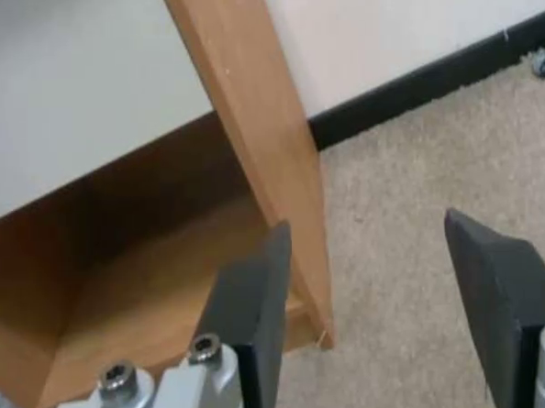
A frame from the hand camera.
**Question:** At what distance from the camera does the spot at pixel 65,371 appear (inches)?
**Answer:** 25.4 inches

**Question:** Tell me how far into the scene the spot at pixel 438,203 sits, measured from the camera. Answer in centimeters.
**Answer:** 61.4 centimeters

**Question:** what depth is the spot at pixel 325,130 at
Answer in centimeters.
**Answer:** 78.3 centimeters

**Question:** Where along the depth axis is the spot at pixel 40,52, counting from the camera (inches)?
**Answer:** 15.1 inches

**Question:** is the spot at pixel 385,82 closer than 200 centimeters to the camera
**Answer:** yes

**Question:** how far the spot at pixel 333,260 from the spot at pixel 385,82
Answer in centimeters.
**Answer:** 26.6 centimeters

